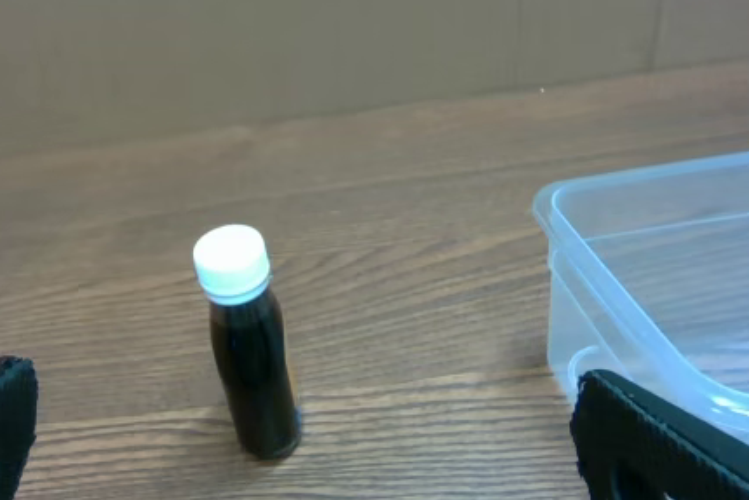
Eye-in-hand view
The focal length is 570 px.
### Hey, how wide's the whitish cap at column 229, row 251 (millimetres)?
~29 millimetres

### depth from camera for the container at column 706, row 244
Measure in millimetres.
~286 millimetres

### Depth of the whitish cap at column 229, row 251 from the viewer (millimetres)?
~231 millimetres

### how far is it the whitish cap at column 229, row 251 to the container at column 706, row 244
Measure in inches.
~9.5 inches

